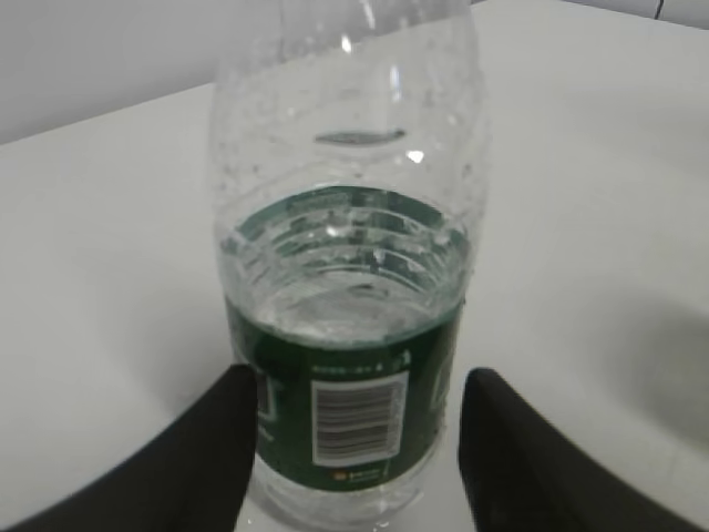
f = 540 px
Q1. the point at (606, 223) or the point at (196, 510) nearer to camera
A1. the point at (196, 510)

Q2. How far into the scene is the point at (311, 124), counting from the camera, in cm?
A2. 37.8 centimeters

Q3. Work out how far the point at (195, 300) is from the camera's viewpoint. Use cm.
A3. 23.2 centimeters

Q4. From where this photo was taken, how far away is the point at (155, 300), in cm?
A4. 23.1 centimeters

